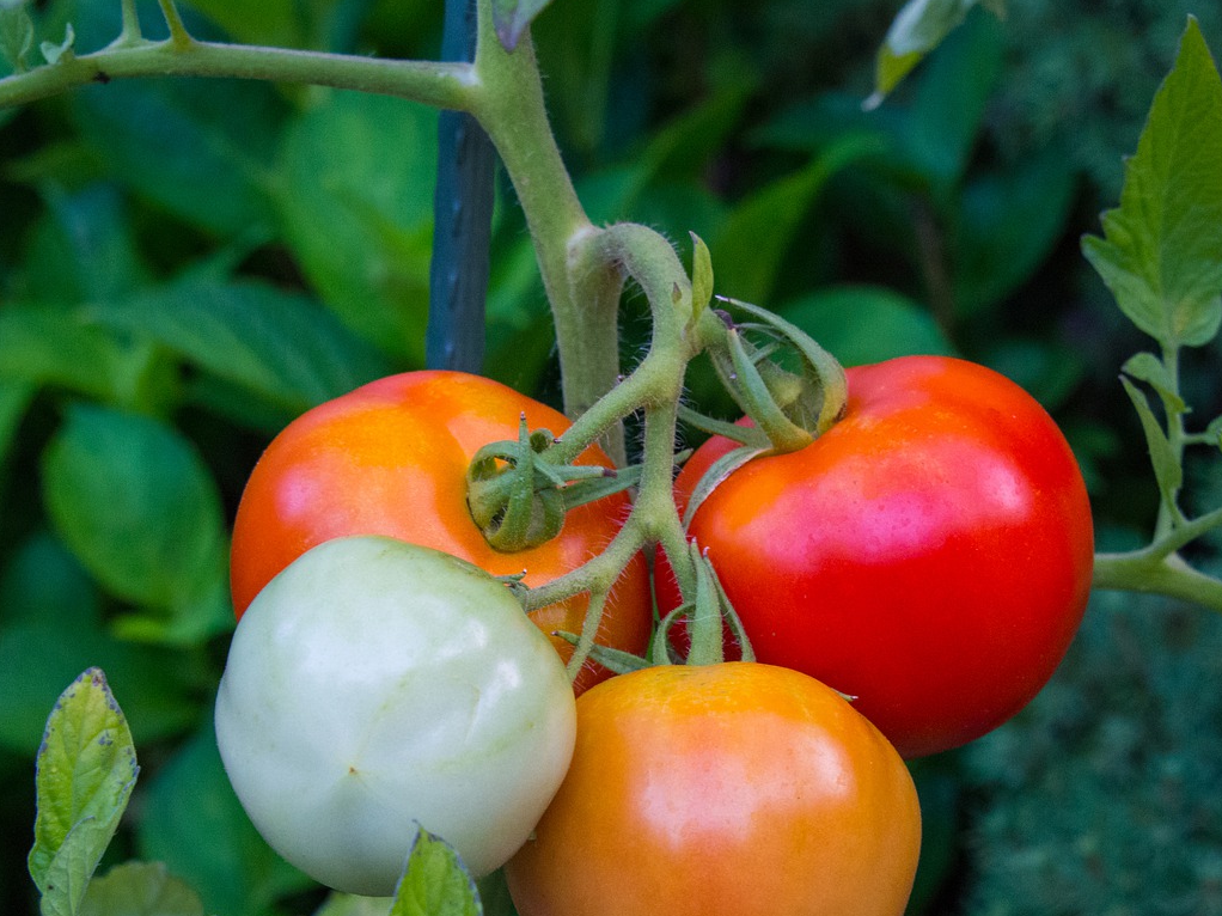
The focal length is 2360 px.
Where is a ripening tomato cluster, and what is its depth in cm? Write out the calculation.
Pixel: (665, 757)
Endpoints: (217, 716), (1064, 647)
Span in the image = sqrt((1064 - 217)^2 + (716 - 647)^2) = 850 px
Real span: about 13.5 cm
Distance = focal length * real span / span in the image = 2360 * 13.5 / 850 = 37.5 cm
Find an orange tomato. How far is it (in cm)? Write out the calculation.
Pixel: (421, 495)
Endpoints: (261, 458), (641, 565)
Span in the image = sqrt((641 - 261)^2 + (565 - 458)^2) = 395 px
Real span: about 6.8 cm
Distance = focal length * real span / span in the image = 2360 * 6.8 / 395 = 40.6 cm
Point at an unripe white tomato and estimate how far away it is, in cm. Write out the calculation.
Pixel: (391, 712)
Endpoints: (226, 660), (566, 767)
Span in the image = sqrt((566 - 226)^2 + (767 - 660)^2) = 356 px
Real span: about 5.3 cm
Distance = focal length * real span / span in the image = 2360 * 5.3 / 356 = 35.1 cm
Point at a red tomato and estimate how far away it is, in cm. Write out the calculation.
Pixel: (910, 550)
Endpoints: (680, 505), (1089, 578)
Span in the image = sqrt((1089 - 680)^2 + (578 - 505)^2) = 415 px
Real span: about 7.3 cm
Distance = focal length * real span / span in the image = 2360 * 7.3 / 415 = 41.5 cm
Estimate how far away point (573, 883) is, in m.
0.375
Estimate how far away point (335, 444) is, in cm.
40.4
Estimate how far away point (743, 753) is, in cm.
36.4
